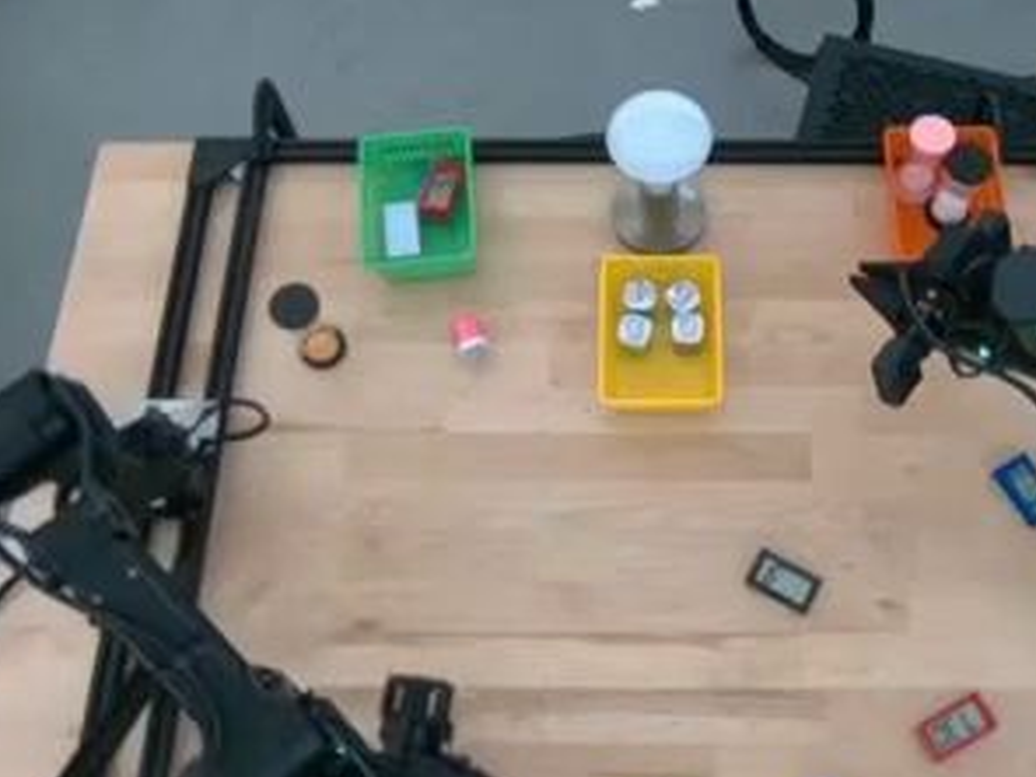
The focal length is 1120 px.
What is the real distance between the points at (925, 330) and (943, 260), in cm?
7.6
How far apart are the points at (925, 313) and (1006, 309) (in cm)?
6.1
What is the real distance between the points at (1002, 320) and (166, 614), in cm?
60.8
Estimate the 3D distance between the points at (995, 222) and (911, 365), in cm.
15.0
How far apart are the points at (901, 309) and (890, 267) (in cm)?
5.8
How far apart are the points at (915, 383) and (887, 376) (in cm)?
3.6
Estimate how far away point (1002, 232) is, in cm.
90.6
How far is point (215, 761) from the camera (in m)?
0.666
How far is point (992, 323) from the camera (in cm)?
84.4
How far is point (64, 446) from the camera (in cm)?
66.7
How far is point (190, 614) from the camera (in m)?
0.657
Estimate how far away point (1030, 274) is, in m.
0.775
